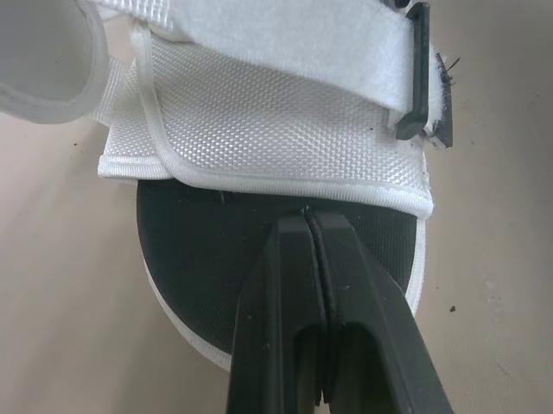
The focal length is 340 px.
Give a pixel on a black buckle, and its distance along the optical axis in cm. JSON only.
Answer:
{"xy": [420, 77], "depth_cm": 8.6}

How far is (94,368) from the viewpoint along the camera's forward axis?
0.411 ft

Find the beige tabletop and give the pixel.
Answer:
[60, 301]

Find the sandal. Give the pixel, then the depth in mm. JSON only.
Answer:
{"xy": [259, 138], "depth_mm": 100}

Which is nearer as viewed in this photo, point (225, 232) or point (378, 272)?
point (378, 272)

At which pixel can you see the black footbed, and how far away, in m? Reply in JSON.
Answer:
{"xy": [199, 251], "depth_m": 0.104}

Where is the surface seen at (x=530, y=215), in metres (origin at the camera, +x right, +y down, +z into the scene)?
(0.094, 0.003, 0.125)

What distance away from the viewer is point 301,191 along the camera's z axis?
0.311 ft

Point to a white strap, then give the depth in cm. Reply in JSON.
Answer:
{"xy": [286, 35], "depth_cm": 7.5}

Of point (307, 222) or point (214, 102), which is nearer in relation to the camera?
point (307, 222)

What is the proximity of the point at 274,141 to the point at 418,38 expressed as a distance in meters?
0.046

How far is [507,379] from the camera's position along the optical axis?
0.097 m

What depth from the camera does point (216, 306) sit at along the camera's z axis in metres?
0.098

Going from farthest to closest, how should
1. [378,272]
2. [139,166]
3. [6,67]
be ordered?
[139,166], [6,67], [378,272]

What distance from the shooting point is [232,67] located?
109 millimetres

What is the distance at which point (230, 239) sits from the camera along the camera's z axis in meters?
0.102

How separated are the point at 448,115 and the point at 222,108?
6.8cm

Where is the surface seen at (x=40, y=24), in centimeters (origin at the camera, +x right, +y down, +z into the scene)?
(-6.5, -5.0, 9.1)

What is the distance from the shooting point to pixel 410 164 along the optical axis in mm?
97

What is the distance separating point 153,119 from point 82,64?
31 mm

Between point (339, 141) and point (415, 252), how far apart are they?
3.9cm

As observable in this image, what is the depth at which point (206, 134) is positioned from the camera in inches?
4.12
